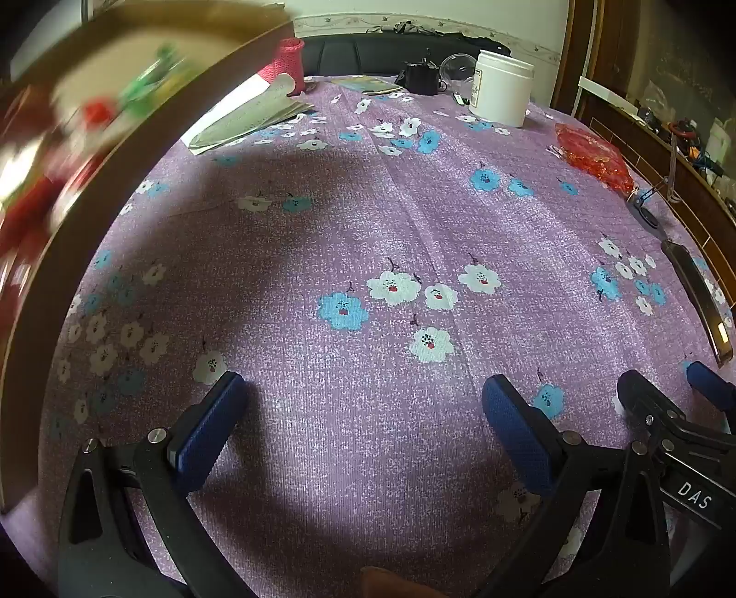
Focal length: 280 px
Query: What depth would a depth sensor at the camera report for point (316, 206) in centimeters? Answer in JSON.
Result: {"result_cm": 18.3}
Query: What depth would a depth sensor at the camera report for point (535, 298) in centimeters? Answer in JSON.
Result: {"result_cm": 14.1}
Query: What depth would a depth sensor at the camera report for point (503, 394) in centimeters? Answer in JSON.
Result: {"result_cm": 9.0}
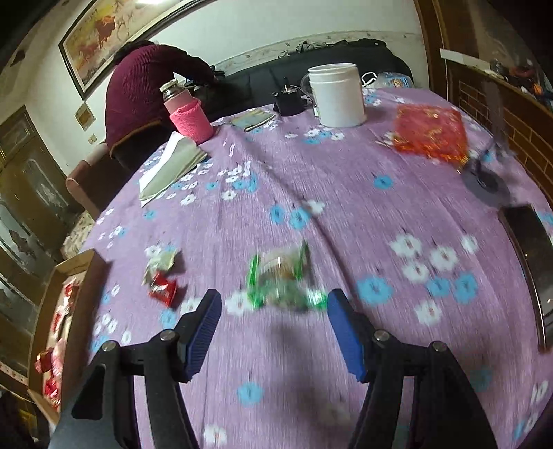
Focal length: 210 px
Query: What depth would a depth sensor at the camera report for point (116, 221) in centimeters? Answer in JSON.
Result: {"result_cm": 36.4}
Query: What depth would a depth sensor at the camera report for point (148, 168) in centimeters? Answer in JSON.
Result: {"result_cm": 51.6}
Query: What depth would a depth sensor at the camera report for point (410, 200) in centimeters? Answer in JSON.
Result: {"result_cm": 17.8}
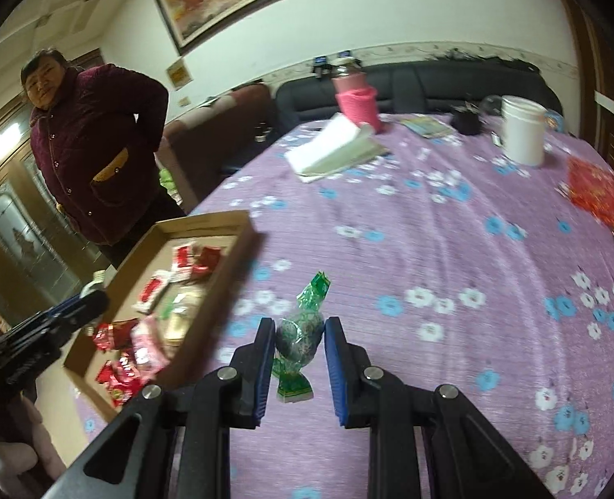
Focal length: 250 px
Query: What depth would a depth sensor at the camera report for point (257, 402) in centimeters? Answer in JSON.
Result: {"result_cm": 6.6}
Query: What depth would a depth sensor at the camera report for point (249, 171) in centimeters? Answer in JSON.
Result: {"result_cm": 53.1}
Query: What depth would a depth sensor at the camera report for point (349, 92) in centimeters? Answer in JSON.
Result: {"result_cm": 45.5}
